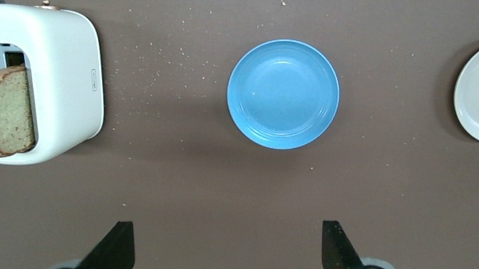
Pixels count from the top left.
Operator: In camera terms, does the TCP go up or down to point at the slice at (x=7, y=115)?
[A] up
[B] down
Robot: [A]
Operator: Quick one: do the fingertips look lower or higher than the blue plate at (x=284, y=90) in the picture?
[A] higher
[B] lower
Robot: [B]
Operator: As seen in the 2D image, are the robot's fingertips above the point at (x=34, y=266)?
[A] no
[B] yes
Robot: [B]
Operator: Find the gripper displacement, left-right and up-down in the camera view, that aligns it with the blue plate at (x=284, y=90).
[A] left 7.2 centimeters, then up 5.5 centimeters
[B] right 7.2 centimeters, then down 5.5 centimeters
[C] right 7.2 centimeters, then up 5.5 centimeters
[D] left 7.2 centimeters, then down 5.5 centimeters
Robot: [C]
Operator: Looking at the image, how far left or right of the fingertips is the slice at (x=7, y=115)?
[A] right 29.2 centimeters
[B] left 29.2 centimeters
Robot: [B]
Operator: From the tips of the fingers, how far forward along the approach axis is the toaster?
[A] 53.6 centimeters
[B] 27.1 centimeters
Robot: [B]
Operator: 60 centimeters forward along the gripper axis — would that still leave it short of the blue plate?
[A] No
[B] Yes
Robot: [A]
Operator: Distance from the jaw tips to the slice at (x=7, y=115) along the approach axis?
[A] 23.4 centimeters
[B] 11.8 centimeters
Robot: [A]
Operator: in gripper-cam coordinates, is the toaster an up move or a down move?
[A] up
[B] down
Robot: [A]
